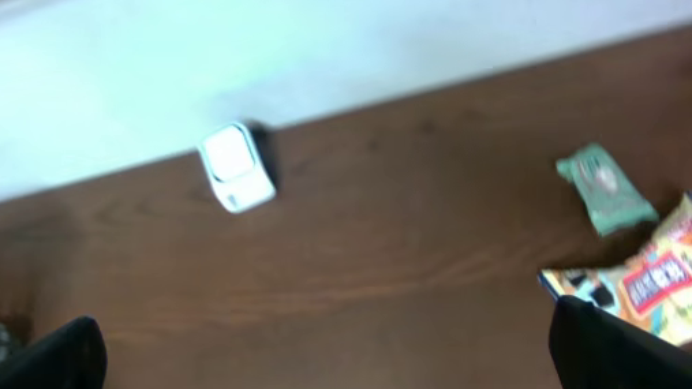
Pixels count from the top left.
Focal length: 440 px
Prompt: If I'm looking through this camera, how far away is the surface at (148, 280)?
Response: I'd estimate 72.1 cm.

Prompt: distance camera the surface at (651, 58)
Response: About 71.4 cm from the camera.

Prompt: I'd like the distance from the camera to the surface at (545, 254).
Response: I'd estimate 60.3 cm.

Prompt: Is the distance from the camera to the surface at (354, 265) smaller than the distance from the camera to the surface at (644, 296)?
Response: No.

